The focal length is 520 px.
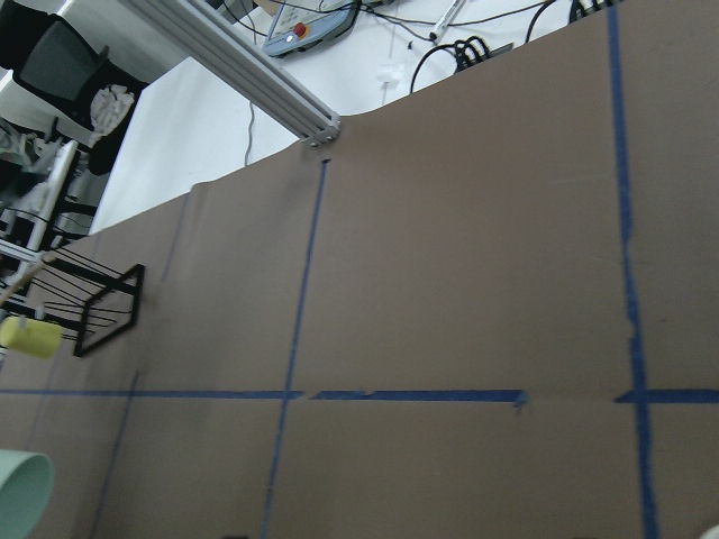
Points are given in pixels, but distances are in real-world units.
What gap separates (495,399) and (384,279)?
7.79 inches

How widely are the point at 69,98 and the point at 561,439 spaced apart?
3.580 metres

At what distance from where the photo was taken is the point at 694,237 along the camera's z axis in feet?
1.318

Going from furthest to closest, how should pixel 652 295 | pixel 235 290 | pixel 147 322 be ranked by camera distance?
pixel 147 322, pixel 235 290, pixel 652 295

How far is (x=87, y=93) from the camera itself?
3.197m

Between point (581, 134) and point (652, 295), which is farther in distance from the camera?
point (581, 134)

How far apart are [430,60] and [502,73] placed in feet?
0.946

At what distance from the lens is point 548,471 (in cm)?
40.8

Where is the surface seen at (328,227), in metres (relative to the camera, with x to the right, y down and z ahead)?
(-0.044, -0.055, 0.703)

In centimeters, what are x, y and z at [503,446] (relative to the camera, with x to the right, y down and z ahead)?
(12.1, 15.1, 43.8)

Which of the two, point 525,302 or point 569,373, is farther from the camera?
point 525,302

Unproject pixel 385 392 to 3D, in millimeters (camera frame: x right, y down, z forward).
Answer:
(26, 129, 539)

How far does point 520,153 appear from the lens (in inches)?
21.30

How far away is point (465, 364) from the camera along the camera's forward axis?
1.609ft

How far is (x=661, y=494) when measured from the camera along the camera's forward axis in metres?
0.354

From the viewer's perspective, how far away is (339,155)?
75.0cm

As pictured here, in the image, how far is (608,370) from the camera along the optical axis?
1.335ft

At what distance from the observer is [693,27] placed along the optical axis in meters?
0.468

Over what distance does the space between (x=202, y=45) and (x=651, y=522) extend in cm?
65.1

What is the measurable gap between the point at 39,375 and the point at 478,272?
113.4cm

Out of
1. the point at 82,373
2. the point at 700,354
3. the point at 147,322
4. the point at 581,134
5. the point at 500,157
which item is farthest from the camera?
the point at 82,373

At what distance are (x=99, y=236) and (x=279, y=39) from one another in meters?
0.651

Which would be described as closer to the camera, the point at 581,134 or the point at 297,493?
the point at 581,134
